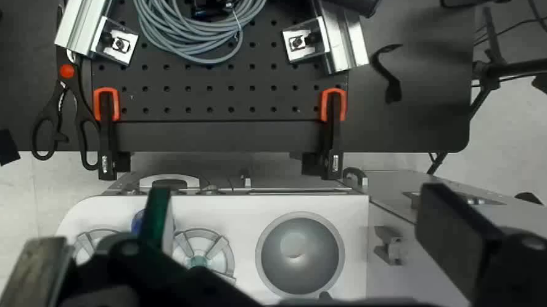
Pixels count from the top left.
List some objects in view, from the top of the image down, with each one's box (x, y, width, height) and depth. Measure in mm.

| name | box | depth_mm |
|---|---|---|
| black orange clamp | [93, 87, 37, 93] | 534 |
| black orange clamp | [302, 88, 45, 92] | 530 |
| silver metal bowl | [255, 212, 89, 85] | 840 |

